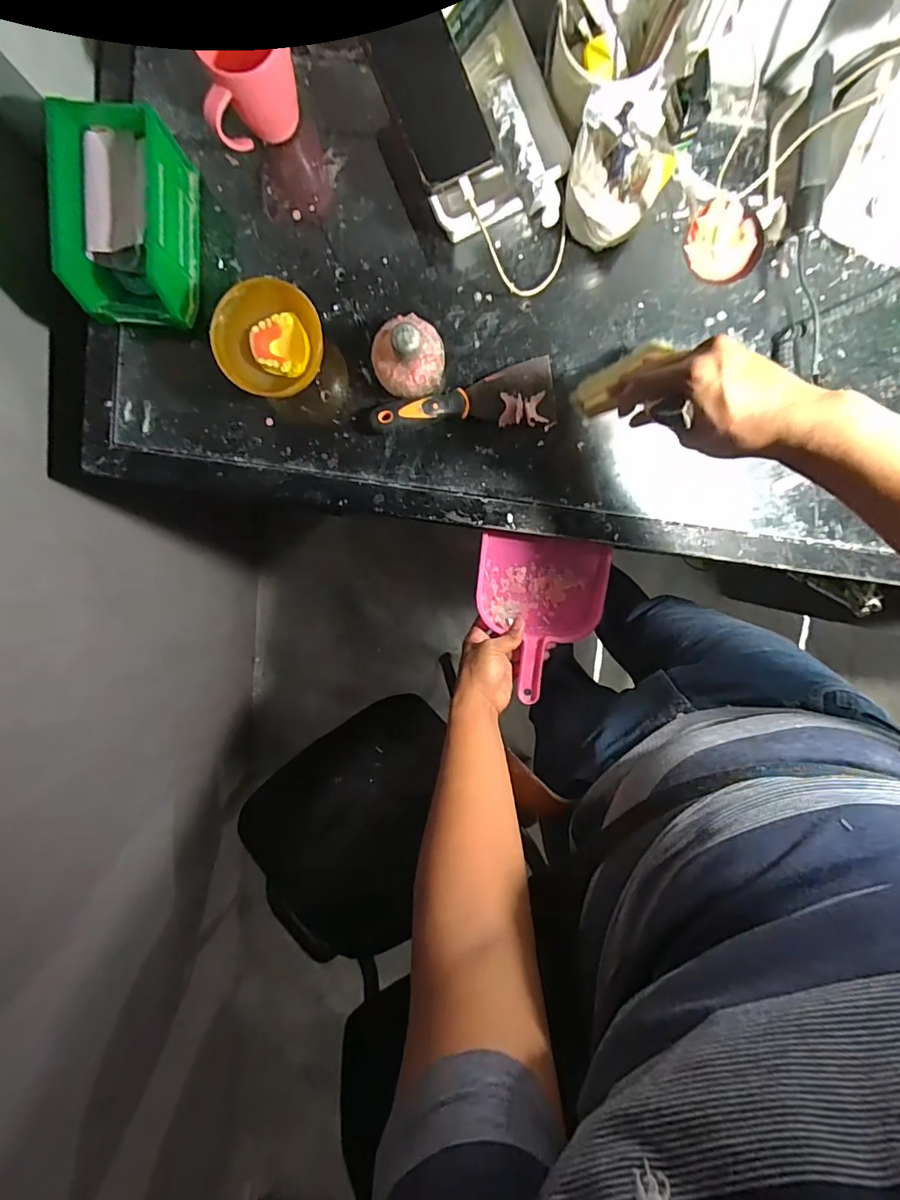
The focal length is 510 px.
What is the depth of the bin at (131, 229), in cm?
51.4
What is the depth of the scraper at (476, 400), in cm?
56.7
